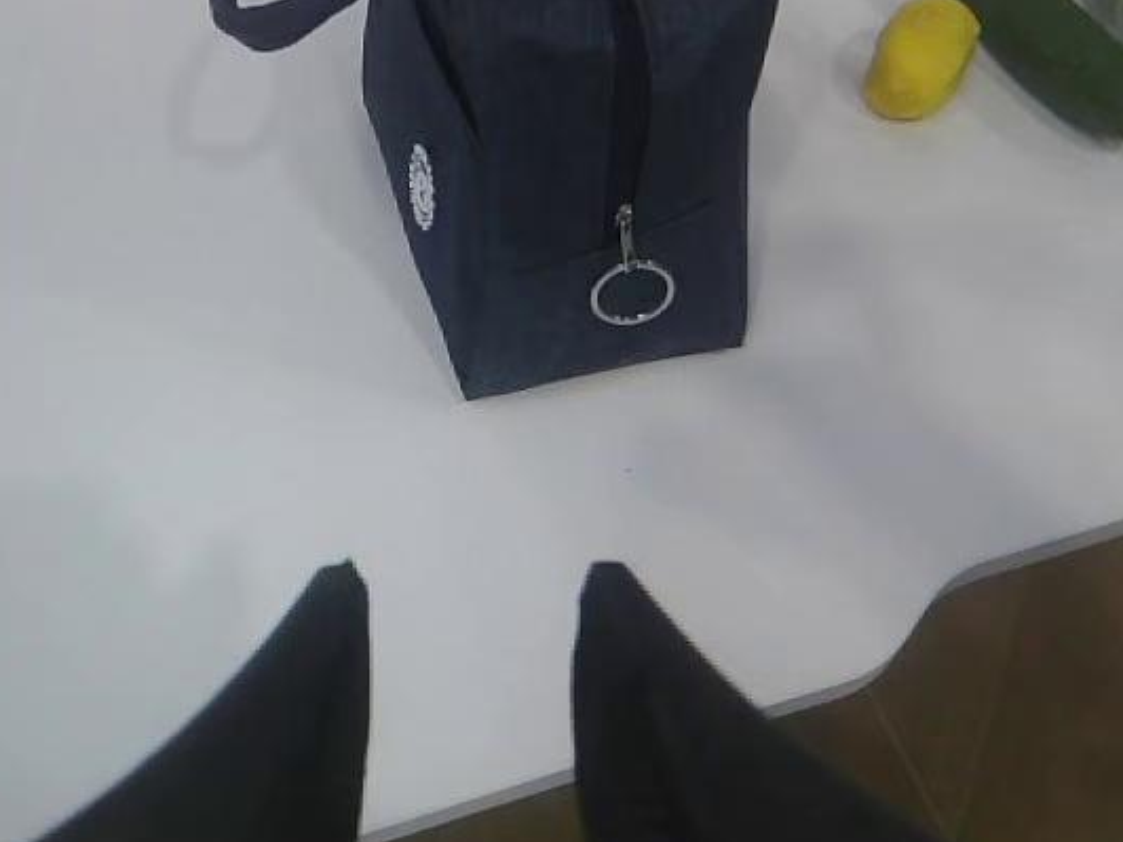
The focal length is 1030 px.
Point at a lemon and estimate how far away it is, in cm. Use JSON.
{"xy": [925, 49], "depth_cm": 46.7}
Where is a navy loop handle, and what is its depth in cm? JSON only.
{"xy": [269, 28], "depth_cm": 36.9}
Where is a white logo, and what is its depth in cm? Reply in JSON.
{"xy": [419, 167], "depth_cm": 40.3}
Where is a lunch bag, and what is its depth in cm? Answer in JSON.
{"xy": [564, 41], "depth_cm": 30.1}
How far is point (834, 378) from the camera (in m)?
0.41
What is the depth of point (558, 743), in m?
0.34
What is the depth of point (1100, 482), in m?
0.37
